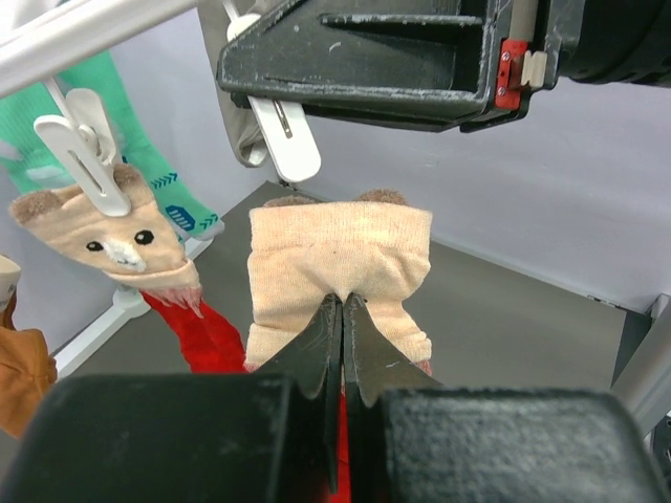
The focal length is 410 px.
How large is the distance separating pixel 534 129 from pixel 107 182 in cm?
57.4

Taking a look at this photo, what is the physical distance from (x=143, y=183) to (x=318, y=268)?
97mm

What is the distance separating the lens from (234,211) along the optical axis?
32.60 inches

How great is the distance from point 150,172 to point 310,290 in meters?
0.48

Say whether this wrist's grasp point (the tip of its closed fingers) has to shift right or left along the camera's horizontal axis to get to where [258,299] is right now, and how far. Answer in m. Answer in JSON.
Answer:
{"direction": "left", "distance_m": 0.030}

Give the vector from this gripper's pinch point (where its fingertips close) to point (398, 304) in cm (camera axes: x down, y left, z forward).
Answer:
(0.0, -2.1, 0.5)

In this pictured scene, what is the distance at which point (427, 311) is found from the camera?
631mm

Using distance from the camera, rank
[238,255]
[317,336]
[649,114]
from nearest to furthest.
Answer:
[317,336] < [649,114] < [238,255]

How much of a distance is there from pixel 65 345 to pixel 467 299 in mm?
622

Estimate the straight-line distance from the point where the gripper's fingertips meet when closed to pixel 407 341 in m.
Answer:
0.03

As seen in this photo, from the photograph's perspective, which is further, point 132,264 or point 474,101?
point 132,264

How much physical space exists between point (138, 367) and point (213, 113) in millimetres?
433

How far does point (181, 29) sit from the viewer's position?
0.61m

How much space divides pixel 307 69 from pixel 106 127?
0.323 ft

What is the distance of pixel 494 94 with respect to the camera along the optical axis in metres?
0.12

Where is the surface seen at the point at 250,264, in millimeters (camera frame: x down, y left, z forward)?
(4, 32, 146)

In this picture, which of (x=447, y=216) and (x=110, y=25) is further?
(x=447, y=216)

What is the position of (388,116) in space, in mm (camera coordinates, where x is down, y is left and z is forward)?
(-44, -15, 132)

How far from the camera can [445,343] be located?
59.0 cm

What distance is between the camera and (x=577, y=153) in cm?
56.8

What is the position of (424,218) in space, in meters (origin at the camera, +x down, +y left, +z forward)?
(-0.012, -0.030, 0.146)

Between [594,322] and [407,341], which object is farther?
[594,322]

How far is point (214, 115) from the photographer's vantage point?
0.72 m

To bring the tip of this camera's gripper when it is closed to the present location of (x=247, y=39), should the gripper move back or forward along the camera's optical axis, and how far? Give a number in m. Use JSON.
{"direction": "back", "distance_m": 0.026}

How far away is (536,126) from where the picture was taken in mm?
575

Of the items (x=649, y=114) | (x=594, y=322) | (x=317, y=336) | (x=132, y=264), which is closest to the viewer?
(x=317, y=336)

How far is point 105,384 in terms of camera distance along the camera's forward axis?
0.03m
